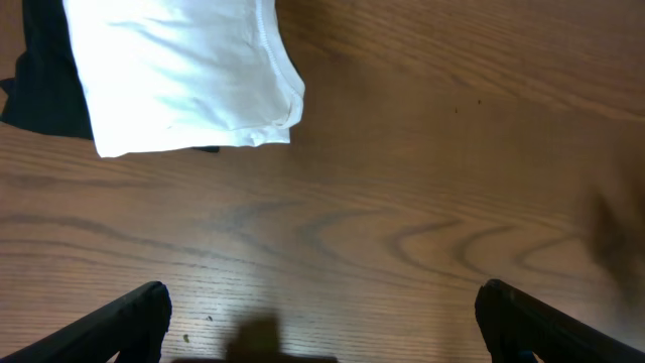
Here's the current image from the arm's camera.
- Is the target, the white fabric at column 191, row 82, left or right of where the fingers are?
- Left
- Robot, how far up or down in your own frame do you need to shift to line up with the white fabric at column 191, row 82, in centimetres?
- 2.3 centimetres up
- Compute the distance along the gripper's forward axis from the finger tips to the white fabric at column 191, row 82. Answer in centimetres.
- 23.4 centimetres
